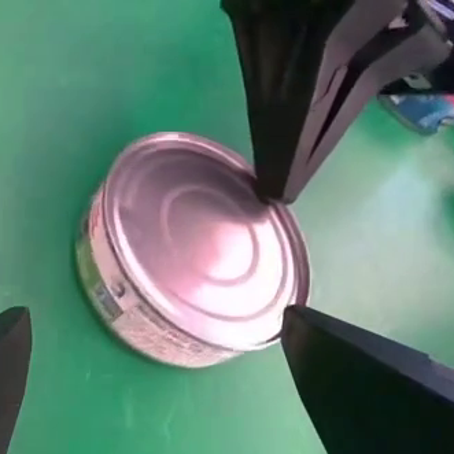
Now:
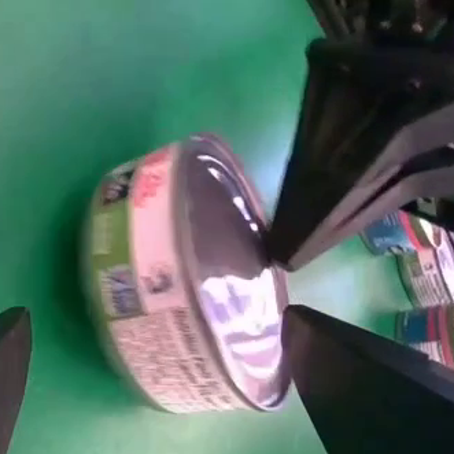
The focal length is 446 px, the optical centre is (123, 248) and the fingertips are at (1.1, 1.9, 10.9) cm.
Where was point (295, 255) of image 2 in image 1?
[285, 186]
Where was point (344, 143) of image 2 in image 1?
[288, 69]
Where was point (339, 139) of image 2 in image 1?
[282, 67]
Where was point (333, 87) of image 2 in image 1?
[260, 25]
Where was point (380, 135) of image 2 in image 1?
[315, 50]
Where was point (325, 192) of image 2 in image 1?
[290, 123]
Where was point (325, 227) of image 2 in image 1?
[301, 151]
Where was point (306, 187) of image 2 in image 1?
[270, 123]
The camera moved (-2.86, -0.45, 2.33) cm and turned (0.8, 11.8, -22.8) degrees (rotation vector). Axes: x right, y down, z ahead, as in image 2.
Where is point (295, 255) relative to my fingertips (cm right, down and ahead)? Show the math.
In image 1: (285, 186)
Lens distortion: small
Corrected for the turn = (285, 186) rotated by (-0.8, -11.8, 22.8) degrees = (198, 242)
Parallax in x = 198 - 295 = -97 px
Pixels from centre = 198 - 123 = 75 px
Depth = (focal length * move right - pixels from centre * move ahead) / parallax = (446 * (-2.86) - 75 * 2.33) / (-97) = (-1275.56 - 174.75) / (-97) = -1450.31 / (-97) = 15.0 cm
Right of the camera = (x - centre x) * depth / focal length = (295 - 123) * 15.0 / 446 = 5.8 cm
Down from the camera = (y - centre y) * depth / focal length = (255 - 248) * 15.0 / 446 = 0.2 cm
From the fingertips = (right, down, depth) - fingertips = (5.8, 0.2, 15.0) - (1.1, 1.9, 10.9) = (4.7, -1.7, 4.1) cm
Between the fingers? no
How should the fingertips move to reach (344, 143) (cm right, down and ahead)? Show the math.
In image 1: (288, 69)
Lens distortion: small
Corrected for the turn = (288, 69) rotated by (-0.8, -11.8, 22.8) degrees = (242, 142)
Parallax in x = 242 - 344 = -102 px
Pixels from centre = 242 - 123 = 119 px
Depth = (focal length * move right - pixels from centre * move ahead) / parallax = (446 * (-2.86) - 119 * 2.33) / (-102) = (-1275.56 - 277.27) / (-102) = -1552.83 / (-102) = 15.2 cm
Right of the camera ≈ 7.6 cm
Down from the camera ≈ -3.7 cm
From the fingertips = (right, down, depth) - fingertips = (7.6, -3.7, 15.2) - (1.1, 1.9, 10.9) = (6.5, -5.6, 4.3) cm
Between the fingers? no
